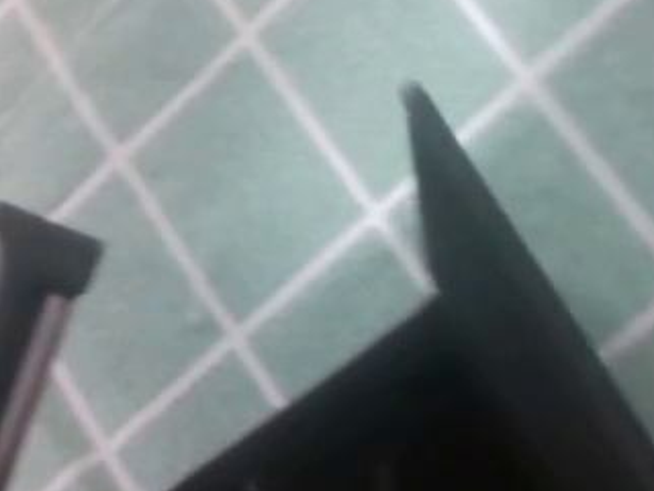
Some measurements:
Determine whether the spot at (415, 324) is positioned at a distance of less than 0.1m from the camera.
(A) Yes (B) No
B
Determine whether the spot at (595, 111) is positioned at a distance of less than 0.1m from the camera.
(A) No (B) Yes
A
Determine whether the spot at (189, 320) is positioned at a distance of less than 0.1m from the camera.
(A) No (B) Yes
A
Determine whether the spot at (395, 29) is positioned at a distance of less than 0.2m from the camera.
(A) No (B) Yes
A
